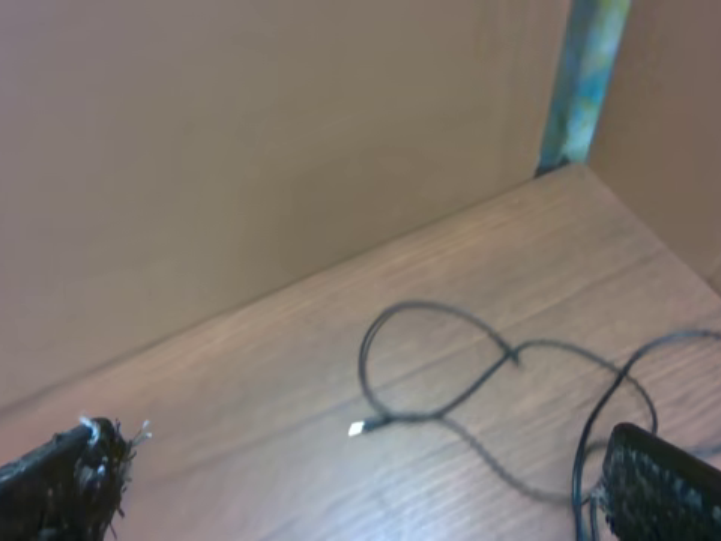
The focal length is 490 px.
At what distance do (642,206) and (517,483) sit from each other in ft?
1.164

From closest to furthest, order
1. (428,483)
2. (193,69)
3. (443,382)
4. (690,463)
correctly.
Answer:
(690,463) → (193,69) → (428,483) → (443,382)

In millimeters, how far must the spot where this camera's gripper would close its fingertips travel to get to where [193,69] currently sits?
361

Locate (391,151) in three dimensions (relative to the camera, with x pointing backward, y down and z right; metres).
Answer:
(-0.512, -0.125, 0.033)

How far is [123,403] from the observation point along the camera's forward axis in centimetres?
56.6

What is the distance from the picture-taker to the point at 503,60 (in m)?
0.477

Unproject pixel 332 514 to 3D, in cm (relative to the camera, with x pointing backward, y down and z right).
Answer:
(-46.1, 23.1, -2.6)

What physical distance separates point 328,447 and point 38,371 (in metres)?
0.345

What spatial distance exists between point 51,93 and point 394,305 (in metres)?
0.384

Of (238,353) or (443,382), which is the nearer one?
(443,382)

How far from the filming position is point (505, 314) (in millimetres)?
544

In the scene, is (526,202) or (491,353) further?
(526,202)

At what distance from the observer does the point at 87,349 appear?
559 millimetres

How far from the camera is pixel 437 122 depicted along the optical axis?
19.96 inches

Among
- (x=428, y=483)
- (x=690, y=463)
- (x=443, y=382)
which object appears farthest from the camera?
(x=443, y=382)

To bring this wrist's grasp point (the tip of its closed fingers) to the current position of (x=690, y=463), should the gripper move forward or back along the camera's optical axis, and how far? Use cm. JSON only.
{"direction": "back", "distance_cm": 2.2}

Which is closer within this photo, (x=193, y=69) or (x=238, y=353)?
(x=193, y=69)

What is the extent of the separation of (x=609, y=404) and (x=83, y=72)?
0.532 m

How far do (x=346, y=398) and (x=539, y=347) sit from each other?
214 mm

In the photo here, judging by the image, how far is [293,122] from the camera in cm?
44.2

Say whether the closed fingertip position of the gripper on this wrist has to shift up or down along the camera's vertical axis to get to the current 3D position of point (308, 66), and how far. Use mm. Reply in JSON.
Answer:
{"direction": "up", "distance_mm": 205}

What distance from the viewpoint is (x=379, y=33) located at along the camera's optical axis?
0.408m

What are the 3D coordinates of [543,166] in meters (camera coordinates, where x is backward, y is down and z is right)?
(-0.633, -0.137, 0.240)

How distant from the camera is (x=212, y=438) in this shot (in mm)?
525

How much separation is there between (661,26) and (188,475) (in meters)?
0.640

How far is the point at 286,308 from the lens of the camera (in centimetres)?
59.9

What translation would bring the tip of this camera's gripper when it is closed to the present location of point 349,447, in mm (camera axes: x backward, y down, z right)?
(-398, 144, -13)
